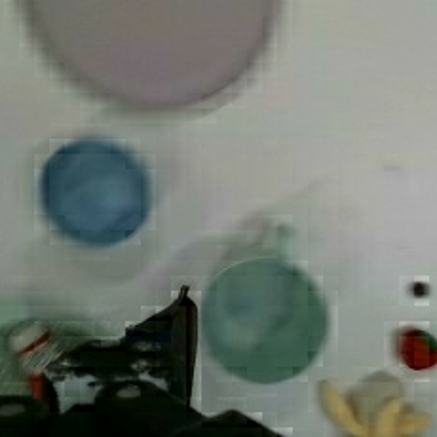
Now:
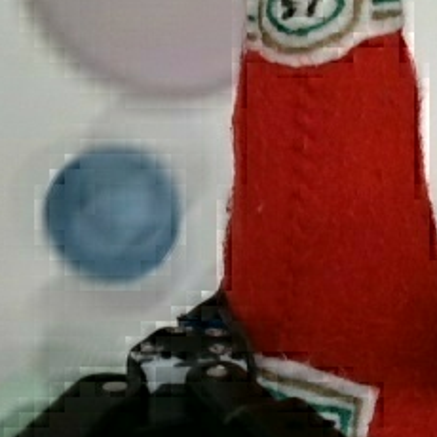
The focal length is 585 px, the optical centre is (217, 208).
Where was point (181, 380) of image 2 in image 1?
on the gripper
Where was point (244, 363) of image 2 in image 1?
on the gripper
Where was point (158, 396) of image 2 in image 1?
on the gripper
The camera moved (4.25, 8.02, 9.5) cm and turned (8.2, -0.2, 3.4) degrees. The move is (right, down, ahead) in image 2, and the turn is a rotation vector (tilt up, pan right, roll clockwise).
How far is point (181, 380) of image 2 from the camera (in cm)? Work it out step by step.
Match in image 1: it moves with the camera, so can't triangulate
Depth ≈ 11.0 cm
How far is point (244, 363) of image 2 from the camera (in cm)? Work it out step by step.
Match in image 1: it moves with the camera, so can't triangulate
Depth ≈ 11.4 cm
